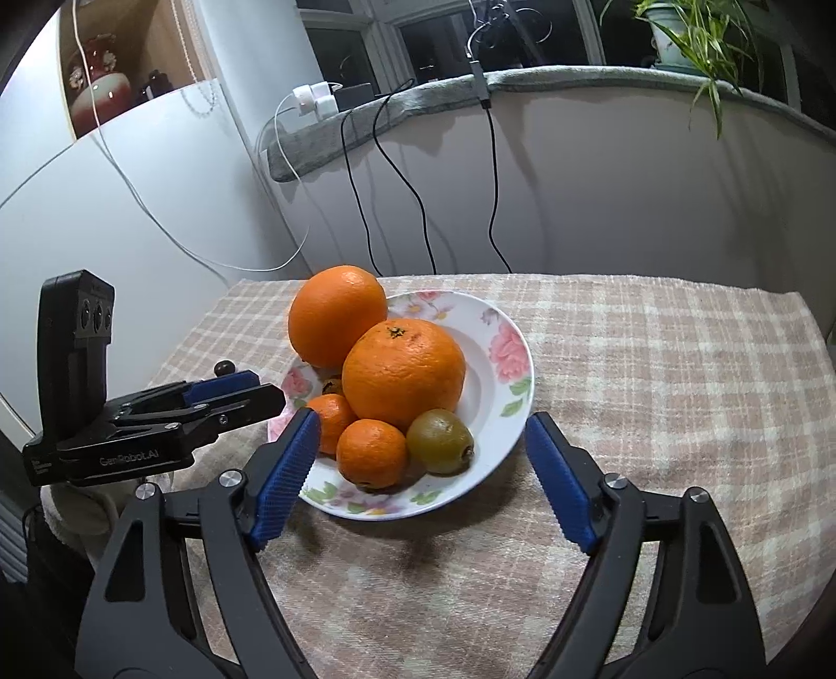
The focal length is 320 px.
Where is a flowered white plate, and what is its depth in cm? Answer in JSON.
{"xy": [495, 406], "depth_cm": 17.7}
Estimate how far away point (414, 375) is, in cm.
16.4
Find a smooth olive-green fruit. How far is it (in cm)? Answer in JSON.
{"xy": [439, 439], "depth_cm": 14.6}
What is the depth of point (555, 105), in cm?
29.9
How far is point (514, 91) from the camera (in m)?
0.301
